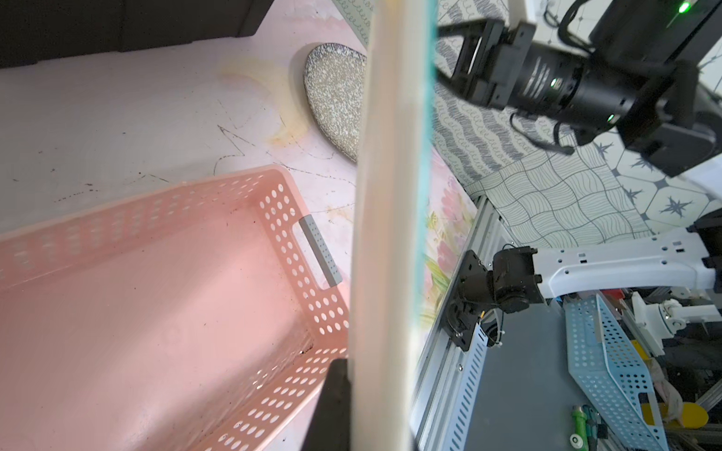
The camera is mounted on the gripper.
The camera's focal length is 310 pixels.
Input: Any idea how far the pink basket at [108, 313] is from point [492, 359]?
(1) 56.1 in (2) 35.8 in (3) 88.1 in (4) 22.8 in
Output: 4
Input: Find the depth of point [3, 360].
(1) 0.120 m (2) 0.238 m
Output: 2
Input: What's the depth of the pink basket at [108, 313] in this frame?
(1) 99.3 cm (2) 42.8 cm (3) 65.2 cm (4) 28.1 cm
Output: 4
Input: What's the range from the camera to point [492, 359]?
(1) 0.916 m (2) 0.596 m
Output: 2
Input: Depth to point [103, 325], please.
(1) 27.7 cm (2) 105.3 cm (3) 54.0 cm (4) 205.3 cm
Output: 1
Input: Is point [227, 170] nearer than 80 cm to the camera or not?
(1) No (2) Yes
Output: 2
